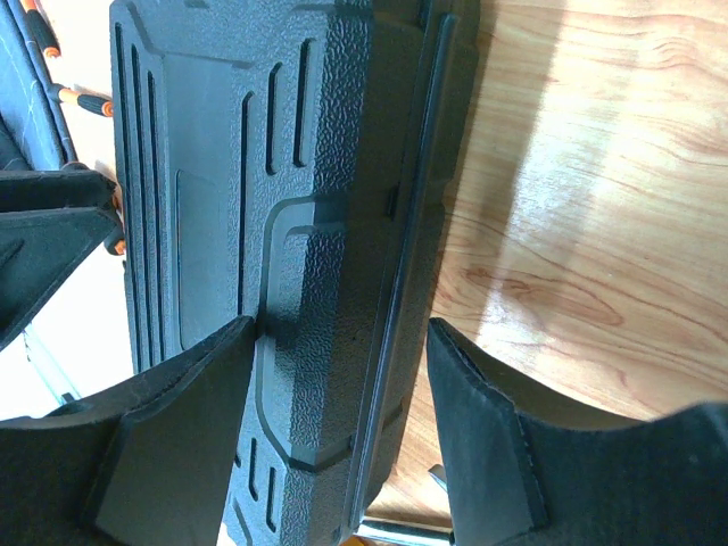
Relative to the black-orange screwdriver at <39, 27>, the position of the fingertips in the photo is lower.
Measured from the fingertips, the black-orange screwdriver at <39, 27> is 43.3cm away.
